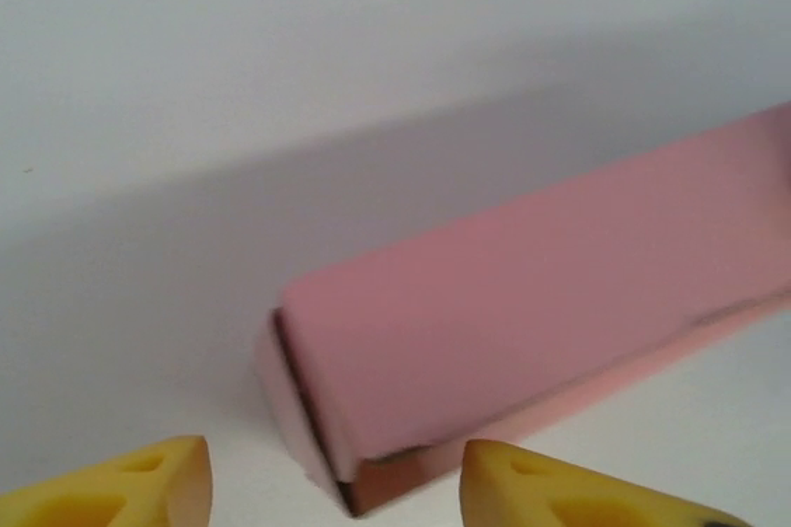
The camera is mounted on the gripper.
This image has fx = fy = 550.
Prompt: left/right distance from the fingertips to the pink paper box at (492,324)
Response: 2.7 cm right

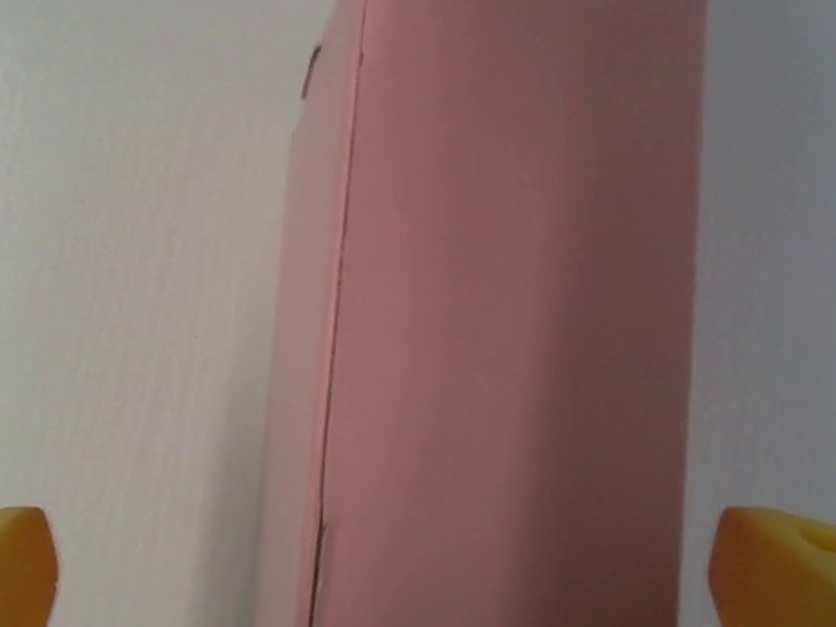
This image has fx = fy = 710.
Prompt: left/right distance from the fingertips to the pink paper box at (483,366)
Response: 0.9 cm right

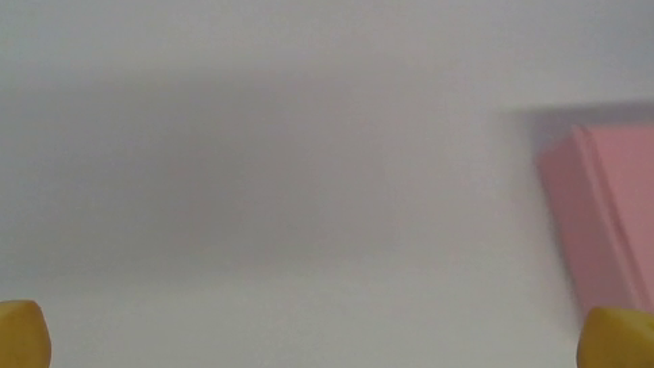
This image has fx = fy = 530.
Prompt: left/right distance from the fingertips to the pink paper box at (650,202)
Response: 15.1 cm right

